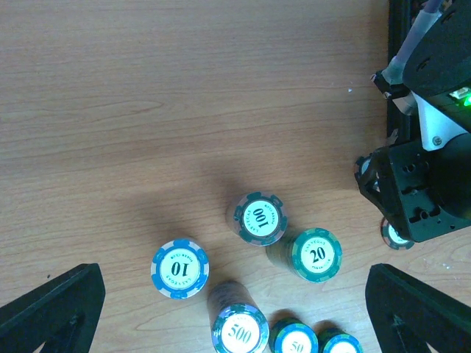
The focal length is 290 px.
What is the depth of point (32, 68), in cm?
27.1
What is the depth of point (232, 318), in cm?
19.5
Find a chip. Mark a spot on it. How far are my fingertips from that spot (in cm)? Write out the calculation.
Where the fingertips would meet: at (234, 281), depth ≈ 9.5 cm
Chip: at (180, 262), depth ≈ 19.8 cm
Ahead = object depth - fingertip depth = 19.8 - 9.5 = 10.3 cm
Right of the fingertips ≈ -3.7 cm
Down from the fingertips ≈ 2.4 cm
Distance = sqrt(ahead^2 + right^2 + down^2) = sqrt(10.3^2 + (-3.7)^2 + 2.4^2) = 11.2 cm
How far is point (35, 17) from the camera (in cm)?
27.8
